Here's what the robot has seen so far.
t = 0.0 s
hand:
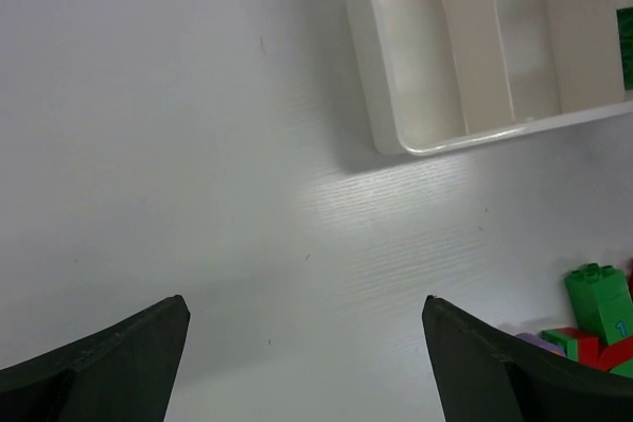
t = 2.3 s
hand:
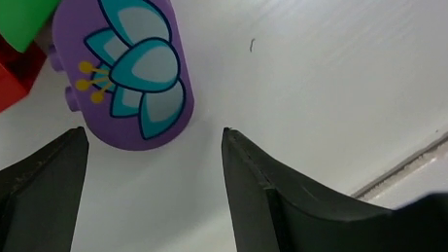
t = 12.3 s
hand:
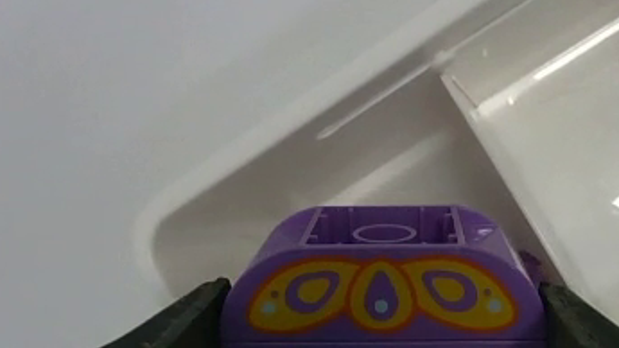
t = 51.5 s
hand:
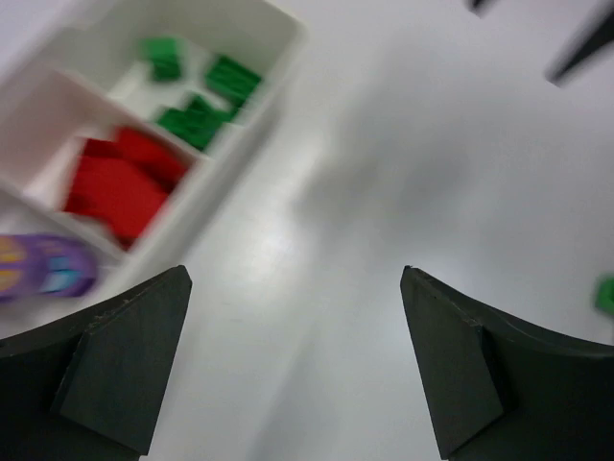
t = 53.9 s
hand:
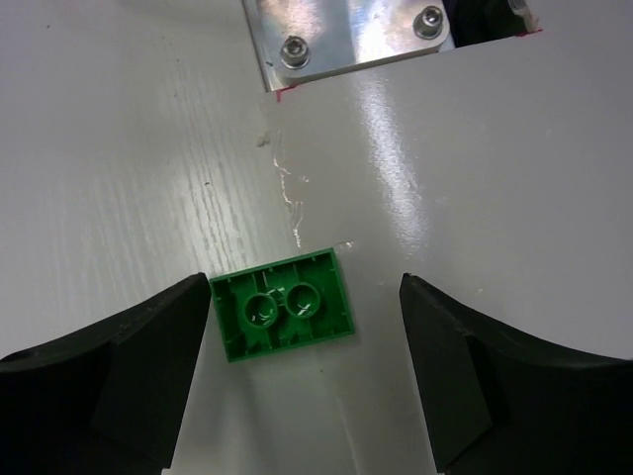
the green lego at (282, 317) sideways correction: Left: 8 mm.
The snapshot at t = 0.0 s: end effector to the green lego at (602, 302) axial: 106 mm.
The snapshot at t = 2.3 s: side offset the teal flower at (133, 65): Left: 5 mm.
